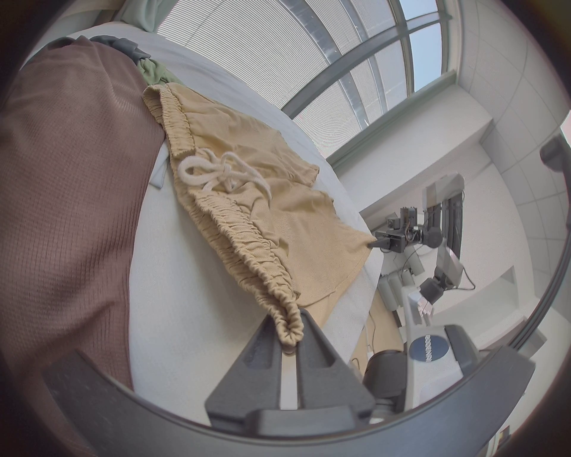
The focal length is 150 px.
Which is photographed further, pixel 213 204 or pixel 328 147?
pixel 328 147

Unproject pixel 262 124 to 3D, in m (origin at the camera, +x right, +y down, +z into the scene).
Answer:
(-0.063, -0.286, 0.368)

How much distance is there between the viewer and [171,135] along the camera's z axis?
0.404ft

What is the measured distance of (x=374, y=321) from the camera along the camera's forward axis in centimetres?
145.2

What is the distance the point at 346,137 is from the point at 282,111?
1029mm

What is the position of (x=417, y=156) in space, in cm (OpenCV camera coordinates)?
(170.3, -93.7, 148.0)

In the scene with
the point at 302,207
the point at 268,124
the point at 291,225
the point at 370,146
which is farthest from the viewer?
the point at 370,146

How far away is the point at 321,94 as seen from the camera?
1169mm

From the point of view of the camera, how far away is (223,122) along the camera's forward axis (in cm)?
18.7

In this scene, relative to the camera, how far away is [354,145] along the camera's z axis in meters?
1.84

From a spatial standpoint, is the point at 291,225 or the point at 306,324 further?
the point at 291,225

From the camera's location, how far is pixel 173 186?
5.03 inches

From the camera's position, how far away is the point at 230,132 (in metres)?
0.21

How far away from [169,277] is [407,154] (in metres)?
2.45

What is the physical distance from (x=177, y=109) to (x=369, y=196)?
7.383 feet

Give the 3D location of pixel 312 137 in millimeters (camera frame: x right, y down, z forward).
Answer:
(328, -1105, 1681)

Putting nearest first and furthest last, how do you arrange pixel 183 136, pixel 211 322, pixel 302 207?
pixel 211 322 < pixel 183 136 < pixel 302 207

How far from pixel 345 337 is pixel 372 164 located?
226.2 centimetres

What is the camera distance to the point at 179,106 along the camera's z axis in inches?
5.16

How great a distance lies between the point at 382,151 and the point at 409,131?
1.617ft

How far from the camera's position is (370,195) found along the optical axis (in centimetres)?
193.2

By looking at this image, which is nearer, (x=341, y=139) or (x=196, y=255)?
(x=196, y=255)

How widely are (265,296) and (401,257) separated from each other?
2.86 meters
